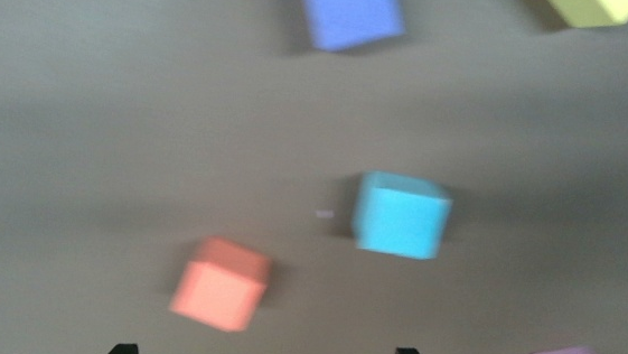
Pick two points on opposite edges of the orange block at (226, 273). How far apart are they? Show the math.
Physical size: about 8.5 cm
Edge pixels: (206, 324), (239, 244)
Apparent size = sqrt((239 - 206)^2 + (324 - 244)^2) = 87 px
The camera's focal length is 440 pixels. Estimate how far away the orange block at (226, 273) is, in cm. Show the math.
Depth = focal length * physical size / apparent size = 440 * 8.5 / 87 = 43.0 cm
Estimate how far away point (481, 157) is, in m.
0.418
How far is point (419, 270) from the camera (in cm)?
45.8
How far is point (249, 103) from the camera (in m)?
0.405
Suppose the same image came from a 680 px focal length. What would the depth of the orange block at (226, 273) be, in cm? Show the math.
Depth = focal length * physical size / apparent size = 680 * 8.5 / 87 = 66.4 cm
